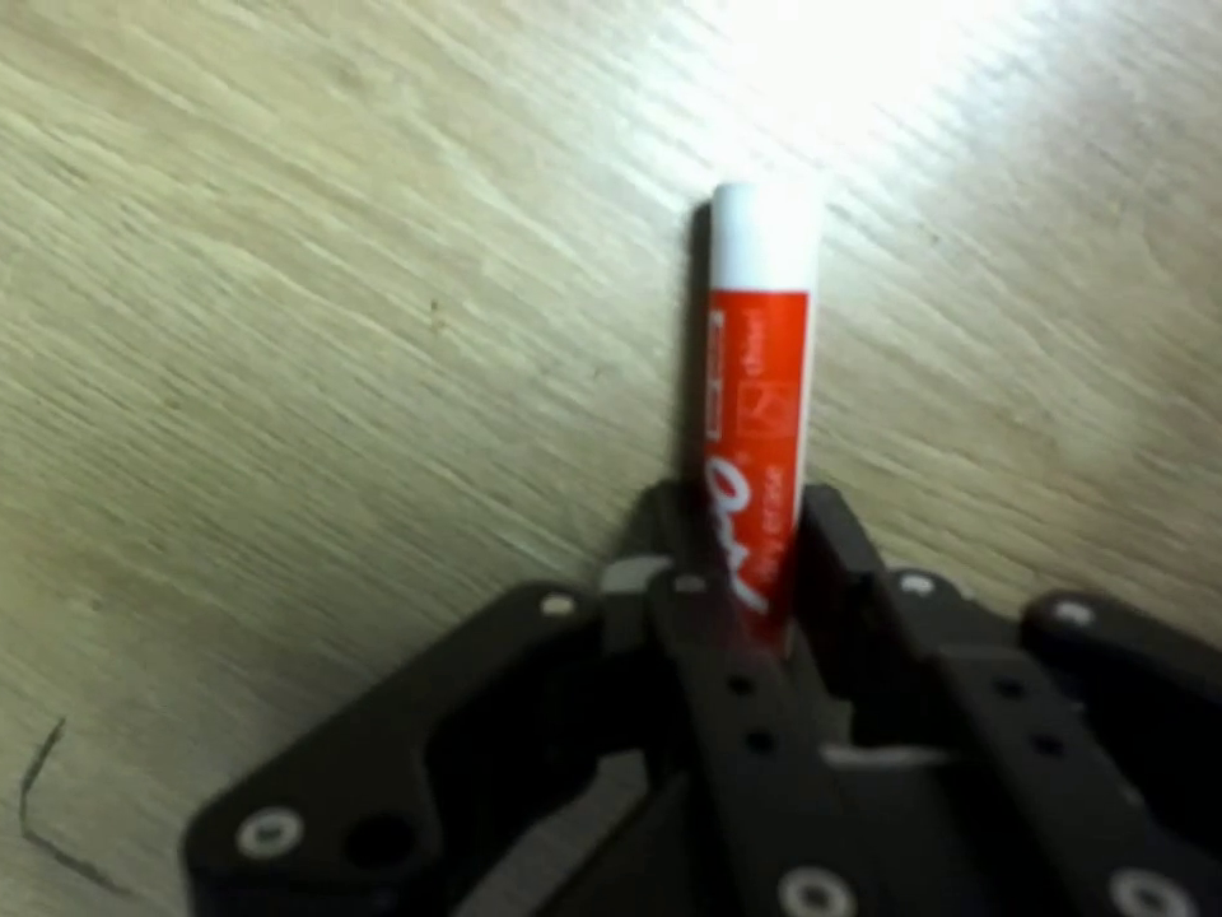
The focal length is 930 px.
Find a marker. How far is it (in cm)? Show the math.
Pixel: (765, 214)
Edges: (706, 413), (806, 417)
Size in pixels = sqrt((806 - 706)^2 + (417 - 413)^2) = 100 px
Real size ≈ 1.6 cm
Depth = focal length * real size / size in pixels = 930 * 1.6 / 100 = 14.9 cm
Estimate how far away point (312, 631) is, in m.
0.191
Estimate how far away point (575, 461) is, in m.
0.183
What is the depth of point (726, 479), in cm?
15.6
